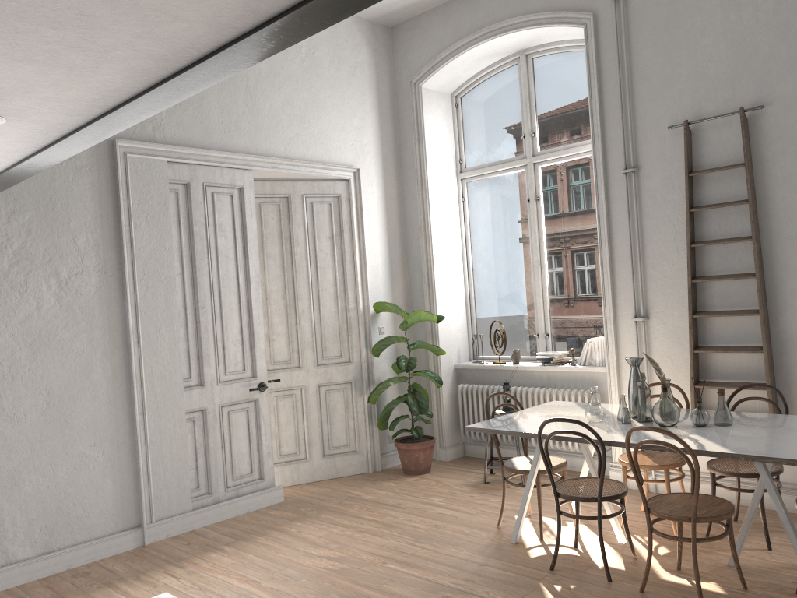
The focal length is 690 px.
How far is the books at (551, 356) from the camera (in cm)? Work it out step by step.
Endpoints: (536, 357), (564, 357)
Real span ≈ 25.3 cm
Span in the image = 564 − 536 = 28 px
Distance = focal length × real span ÷ span in the image = 690 × 25.3 ÷ 28 = 623.5 cm
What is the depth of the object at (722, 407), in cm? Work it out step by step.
Endpoints: (723, 388), (723, 426)
Real span ≈ 22.1 cm
Span in the image = 426 − 388 = 38 px
Distance = focal length × real span ÷ span in the image = 690 × 22.1 ÷ 38 = 401.3 cm
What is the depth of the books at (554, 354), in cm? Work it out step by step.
Endpoints: (536, 354), (568, 354)
Real span ≈ 30.2 cm
Span in the image = 568 − 536 = 32 px
Distance = focal length × real span ÷ span in the image = 690 × 30.2 ÷ 32 = 651.2 cm
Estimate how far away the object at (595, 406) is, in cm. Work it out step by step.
Endpoints: (590, 388), (600, 421)
Real span ≈ 22.3 cm
Span in the image = √((600 − 590)² + (421 − 388)²) = 34 px
Distance = focal length × real span ÷ span in the image = 690 × 22.3 ÷ 34 = 452.6 cm
